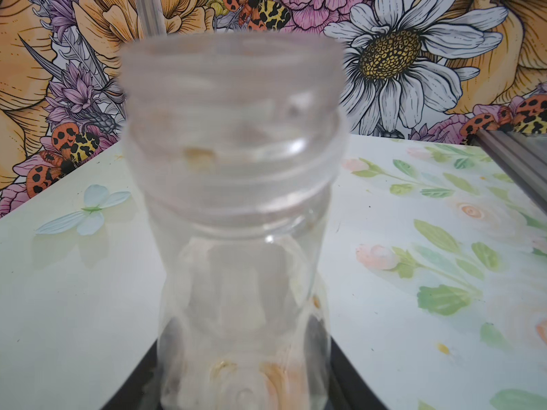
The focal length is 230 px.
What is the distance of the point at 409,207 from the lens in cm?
34.0

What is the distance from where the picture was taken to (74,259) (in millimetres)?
245

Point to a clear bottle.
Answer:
(234, 178)

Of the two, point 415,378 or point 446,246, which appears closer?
point 415,378

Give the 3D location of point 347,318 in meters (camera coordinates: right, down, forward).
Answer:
(0.065, 0.096, 0.220)

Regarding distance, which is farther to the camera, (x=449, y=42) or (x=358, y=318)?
(x=449, y=42)

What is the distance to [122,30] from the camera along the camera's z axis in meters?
0.442

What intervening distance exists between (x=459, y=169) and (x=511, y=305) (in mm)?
240

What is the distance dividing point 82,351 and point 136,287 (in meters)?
0.062

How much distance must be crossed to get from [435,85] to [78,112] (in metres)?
0.691

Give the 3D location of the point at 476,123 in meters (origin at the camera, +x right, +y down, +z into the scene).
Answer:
(0.418, -0.160, 0.531)

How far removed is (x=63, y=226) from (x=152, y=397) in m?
0.334

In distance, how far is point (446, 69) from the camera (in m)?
0.481

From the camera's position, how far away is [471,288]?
253 mm

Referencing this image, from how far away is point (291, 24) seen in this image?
47.2cm

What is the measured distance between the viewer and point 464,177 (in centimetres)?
39.9

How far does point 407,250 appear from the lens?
0.927ft

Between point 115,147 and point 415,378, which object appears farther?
point 115,147
